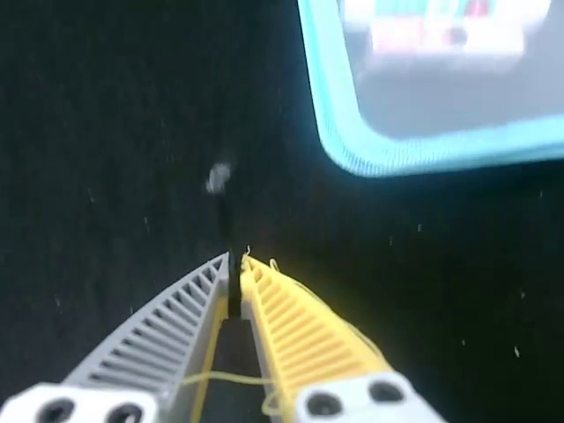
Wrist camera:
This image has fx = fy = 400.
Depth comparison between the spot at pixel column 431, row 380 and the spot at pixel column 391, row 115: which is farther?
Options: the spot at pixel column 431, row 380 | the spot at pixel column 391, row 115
the spot at pixel column 391, row 115
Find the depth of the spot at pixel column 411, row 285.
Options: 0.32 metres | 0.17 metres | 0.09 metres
0.17 metres
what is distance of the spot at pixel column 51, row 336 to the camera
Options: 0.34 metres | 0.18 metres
0.18 metres
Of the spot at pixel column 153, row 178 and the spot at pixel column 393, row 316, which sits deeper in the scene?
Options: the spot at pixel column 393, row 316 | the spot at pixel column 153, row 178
the spot at pixel column 153, row 178
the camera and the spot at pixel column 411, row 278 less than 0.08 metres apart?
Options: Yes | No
No
